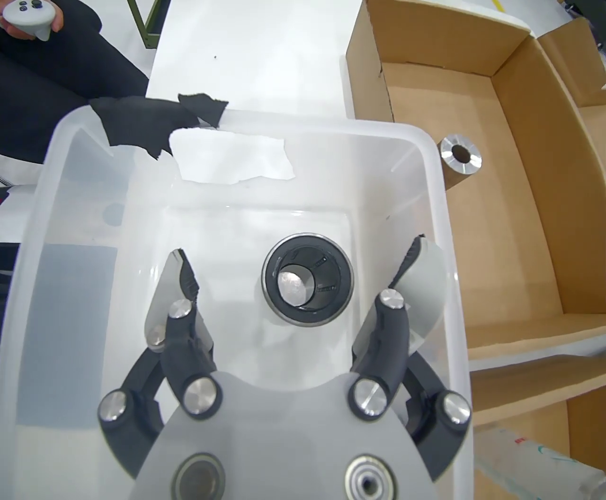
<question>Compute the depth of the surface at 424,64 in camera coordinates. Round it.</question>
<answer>About 26 cm.</answer>
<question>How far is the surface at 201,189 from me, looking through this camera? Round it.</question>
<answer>About 18 cm.</answer>
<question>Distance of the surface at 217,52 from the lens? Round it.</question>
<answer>About 25 cm.</answer>
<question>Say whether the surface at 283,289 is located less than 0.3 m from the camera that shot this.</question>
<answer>Yes.</answer>
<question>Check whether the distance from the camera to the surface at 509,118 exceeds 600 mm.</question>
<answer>No.</answer>
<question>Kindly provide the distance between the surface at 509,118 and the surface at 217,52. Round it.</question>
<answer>About 36 cm.</answer>
